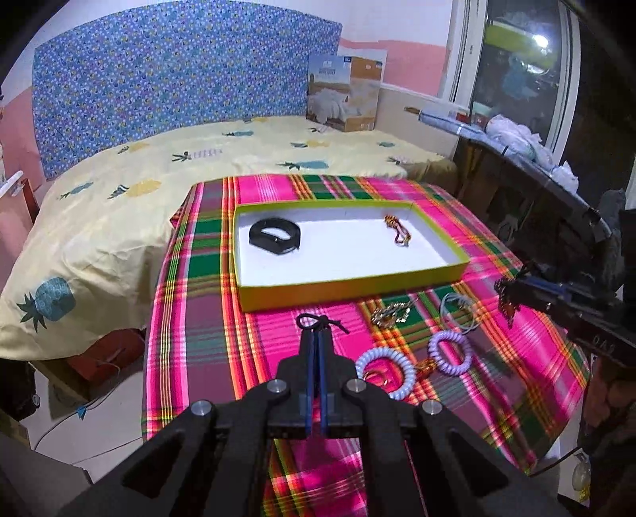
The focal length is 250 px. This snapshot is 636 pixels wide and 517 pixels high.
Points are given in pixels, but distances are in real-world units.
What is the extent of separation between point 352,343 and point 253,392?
15.0 centimetres

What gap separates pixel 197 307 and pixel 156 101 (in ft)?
4.328

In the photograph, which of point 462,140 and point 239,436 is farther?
point 462,140

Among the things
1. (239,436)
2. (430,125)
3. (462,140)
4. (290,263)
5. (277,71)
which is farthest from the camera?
(277,71)

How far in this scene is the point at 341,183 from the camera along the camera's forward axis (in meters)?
0.466

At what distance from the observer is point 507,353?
8.22 inches

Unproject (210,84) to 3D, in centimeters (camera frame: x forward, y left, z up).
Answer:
(95.9, 57.5, 104.2)

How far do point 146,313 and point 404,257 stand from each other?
521mm

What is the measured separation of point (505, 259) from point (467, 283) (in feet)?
0.543

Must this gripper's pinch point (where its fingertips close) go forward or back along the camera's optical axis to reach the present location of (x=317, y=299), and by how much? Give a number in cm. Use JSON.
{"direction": "forward", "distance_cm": 9.9}

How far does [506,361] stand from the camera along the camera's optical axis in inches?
7.89

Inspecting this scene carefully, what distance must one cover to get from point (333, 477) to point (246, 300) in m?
0.159

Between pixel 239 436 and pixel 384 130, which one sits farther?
pixel 384 130

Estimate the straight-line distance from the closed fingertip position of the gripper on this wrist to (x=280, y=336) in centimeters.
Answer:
8.3

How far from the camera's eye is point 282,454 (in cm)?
13.3

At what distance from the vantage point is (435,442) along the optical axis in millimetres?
49

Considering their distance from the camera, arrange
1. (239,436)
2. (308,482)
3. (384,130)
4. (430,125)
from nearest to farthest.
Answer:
(239,436)
(308,482)
(430,125)
(384,130)

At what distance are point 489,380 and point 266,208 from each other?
337 millimetres

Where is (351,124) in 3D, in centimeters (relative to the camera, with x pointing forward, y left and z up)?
(131.3, -23.1, 92.9)

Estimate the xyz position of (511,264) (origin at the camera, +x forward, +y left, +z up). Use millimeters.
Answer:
(351, -371, 17)

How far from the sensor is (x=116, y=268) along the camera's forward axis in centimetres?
36.1

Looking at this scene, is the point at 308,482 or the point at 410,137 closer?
the point at 308,482

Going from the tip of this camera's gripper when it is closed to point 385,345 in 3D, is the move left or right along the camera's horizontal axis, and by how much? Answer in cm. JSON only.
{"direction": "right", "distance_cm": 6.5}

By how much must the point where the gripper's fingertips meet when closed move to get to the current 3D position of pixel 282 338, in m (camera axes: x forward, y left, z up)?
(0.074, 0.027, -0.022)

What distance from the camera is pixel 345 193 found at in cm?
43.5

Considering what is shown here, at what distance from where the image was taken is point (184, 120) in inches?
39.98

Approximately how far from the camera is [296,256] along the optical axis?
28.4cm
